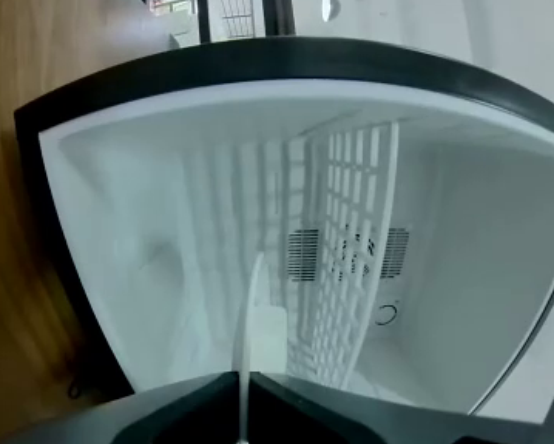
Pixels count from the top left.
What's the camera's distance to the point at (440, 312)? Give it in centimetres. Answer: 31.4 cm
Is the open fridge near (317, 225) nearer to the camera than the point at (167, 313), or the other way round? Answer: The point at (167, 313)
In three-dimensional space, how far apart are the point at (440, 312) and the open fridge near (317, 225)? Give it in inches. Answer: 9.3 in
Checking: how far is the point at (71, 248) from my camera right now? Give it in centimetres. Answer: 11.2 cm
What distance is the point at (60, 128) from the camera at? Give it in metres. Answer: 0.096 m
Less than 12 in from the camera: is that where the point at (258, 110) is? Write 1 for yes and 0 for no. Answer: 1
